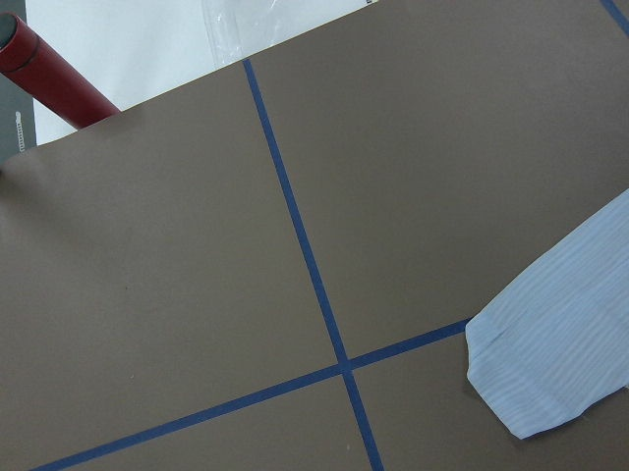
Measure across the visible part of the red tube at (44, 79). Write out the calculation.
Physical span ≈ 6.0 cm
Opposite edges: (31, 94), (63, 59)
Span in the image = √((63 - 31)² + (94 - 59)²) = 47 px
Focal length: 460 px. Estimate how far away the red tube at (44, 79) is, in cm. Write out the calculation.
Distance from the camera = focal length · physical span / span in the image = 460 · 6.0 / 47 = 58.7 cm
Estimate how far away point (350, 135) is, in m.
0.515
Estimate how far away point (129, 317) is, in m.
0.507
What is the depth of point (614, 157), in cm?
44.3
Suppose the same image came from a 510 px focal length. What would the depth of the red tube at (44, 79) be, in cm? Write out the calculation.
Distance from the camera = focal length · physical span / span in the image = 510 · 6.0 / 47 = 65.1 cm
